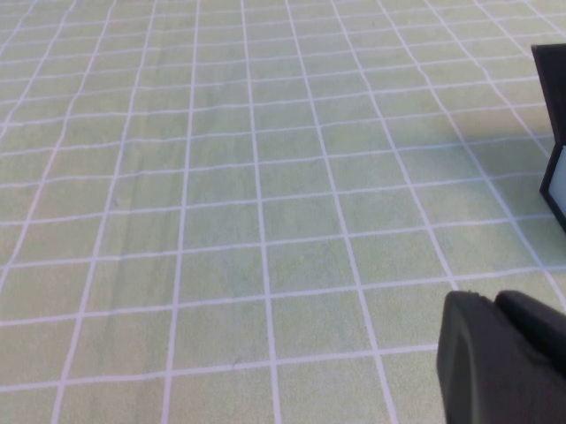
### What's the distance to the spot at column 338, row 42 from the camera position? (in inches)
20 inches

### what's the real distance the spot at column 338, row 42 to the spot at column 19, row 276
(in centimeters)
34 centimeters

